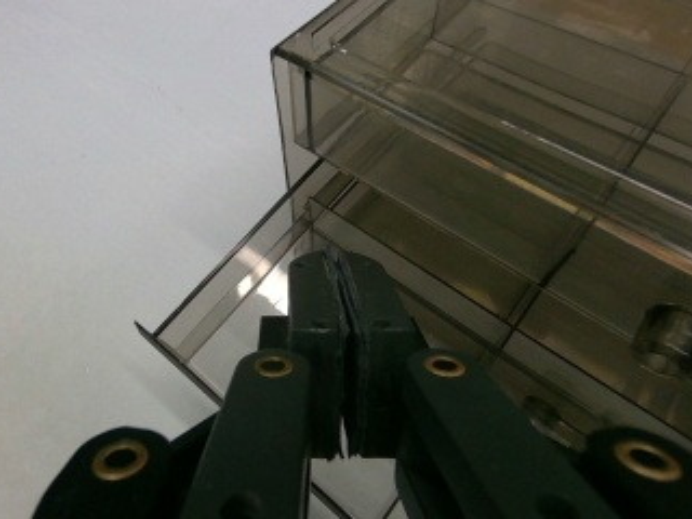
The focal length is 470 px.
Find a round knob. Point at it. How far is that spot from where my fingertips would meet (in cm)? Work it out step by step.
Where the fingertips would meet: at (328, 286), depth ≈ 11.2 cm
Round knob: at (669, 338), depth ≈ 8.7 cm
Forward = object depth - fingertip depth = 8.7 - 11.2 = -2.5 cm
Right of the fingertips ≈ 6.2 cm
Down from the fingertips ≈ 0.8 cm
Straight-line distance = √(forward² + right² + down²) = √((-2.5)² + 6.2² + 0.8²) = 6.7 cm
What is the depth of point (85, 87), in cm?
27.4
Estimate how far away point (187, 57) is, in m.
0.282
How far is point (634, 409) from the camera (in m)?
0.118
